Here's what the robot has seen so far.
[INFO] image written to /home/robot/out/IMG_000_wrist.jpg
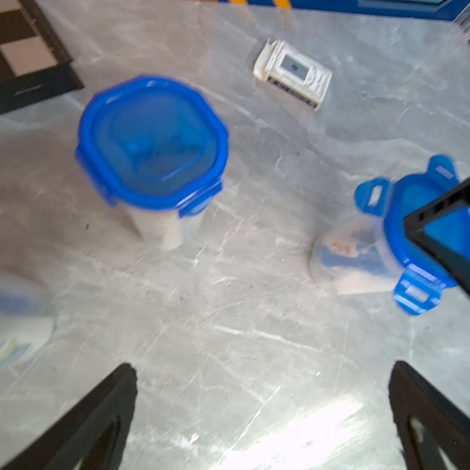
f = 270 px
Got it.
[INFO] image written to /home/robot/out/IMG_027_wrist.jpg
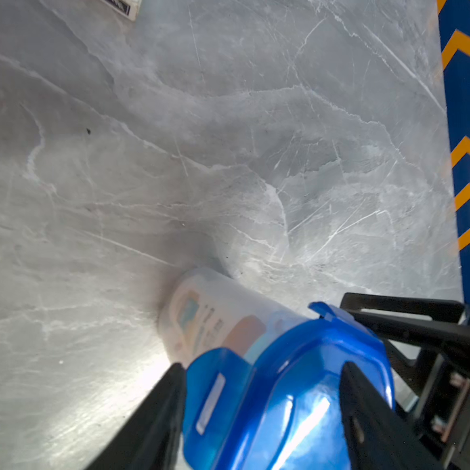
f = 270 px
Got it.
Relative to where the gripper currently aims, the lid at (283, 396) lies 0.6 centimeters to the right and 0.3 centimeters down.
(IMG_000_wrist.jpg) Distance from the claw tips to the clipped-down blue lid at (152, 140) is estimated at 13.8 centimeters.
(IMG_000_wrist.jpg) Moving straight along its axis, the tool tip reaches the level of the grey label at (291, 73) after 37.5 centimeters.
